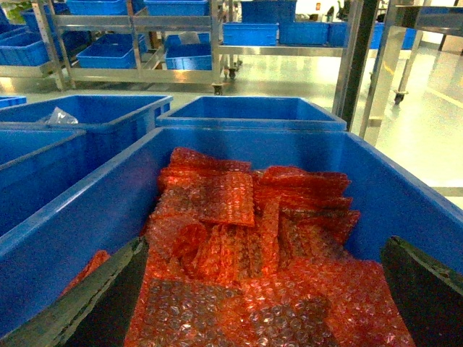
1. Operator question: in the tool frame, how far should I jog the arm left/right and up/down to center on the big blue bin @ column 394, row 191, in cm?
17.0 cm to the right; 11.0 cm down
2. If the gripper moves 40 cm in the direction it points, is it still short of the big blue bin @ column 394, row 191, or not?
No
